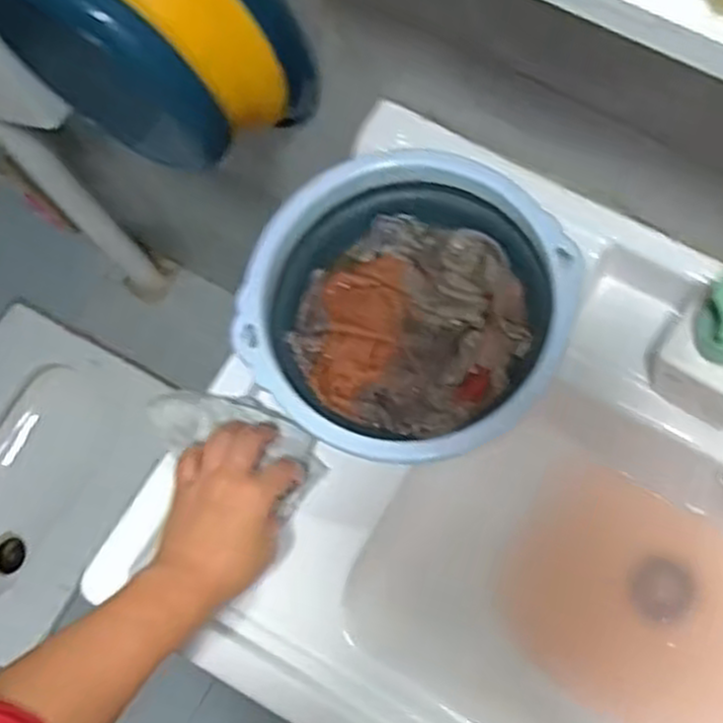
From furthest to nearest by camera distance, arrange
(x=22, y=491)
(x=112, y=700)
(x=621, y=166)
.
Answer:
(x=22, y=491) > (x=621, y=166) > (x=112, y=700)

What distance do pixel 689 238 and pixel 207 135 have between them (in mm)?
450

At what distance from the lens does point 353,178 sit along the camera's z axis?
602 millimetres

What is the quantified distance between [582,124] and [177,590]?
54.2cm

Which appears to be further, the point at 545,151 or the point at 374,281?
the point at 545,151

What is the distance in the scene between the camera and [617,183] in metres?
0.750

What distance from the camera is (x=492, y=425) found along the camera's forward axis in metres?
0.534

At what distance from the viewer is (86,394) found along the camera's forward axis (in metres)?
1.599

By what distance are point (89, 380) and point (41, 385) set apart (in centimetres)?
10.1

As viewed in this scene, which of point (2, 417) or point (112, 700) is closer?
point (112, 700)

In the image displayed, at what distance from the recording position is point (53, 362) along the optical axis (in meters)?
1.639

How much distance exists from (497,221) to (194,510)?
0.996 feet

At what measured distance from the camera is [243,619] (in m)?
0.595

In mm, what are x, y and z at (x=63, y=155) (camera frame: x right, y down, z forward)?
(-474, -326, 1414)

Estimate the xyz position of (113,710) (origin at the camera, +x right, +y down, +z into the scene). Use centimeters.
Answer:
(-13.6, 19.5, 43.3)

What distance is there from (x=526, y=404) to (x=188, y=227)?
1.215m

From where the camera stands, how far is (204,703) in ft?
4.230

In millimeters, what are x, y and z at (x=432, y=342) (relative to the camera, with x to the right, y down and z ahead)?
(56, -13, 598)

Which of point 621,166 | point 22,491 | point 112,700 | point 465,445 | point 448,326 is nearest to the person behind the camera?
point 112,700

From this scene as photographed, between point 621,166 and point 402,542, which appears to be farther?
point 621,166

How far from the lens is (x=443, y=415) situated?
22.70 inches

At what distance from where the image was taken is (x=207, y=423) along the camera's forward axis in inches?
23.31

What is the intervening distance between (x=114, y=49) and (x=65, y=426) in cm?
107.5
